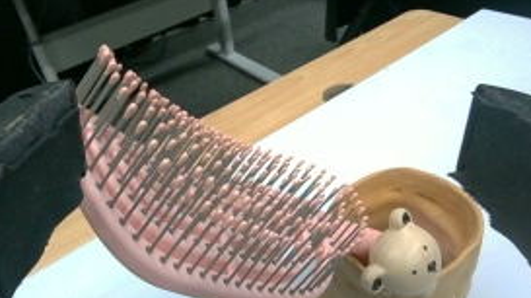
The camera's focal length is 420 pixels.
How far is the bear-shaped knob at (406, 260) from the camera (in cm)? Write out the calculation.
Actual span ≈ 2.8 cm
Edges: (390, 293), (422, 229)
Apparent span = √((422 - 390)² + (293 - 229)²) = 72 px
Distance from the camera = focal length × actual span / apparent span = 420 × 2.8 / 72 = 16.3 cm
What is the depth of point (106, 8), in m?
1.776
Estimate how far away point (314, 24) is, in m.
2.091
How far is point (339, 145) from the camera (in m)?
0.375
